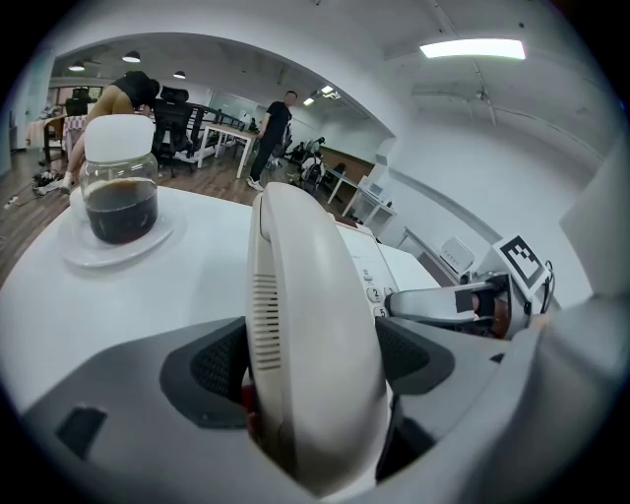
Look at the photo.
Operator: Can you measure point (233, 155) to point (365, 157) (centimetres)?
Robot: Approximately 346.4 centimetres.
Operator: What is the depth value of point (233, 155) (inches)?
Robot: Approximately 126.3 inches.
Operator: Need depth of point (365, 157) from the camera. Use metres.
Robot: Approximately 3.478 metres.
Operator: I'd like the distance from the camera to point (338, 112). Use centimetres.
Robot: Approximately 457.4 centimetres.
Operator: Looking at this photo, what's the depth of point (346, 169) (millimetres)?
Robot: Approximately 4120 millimetres.
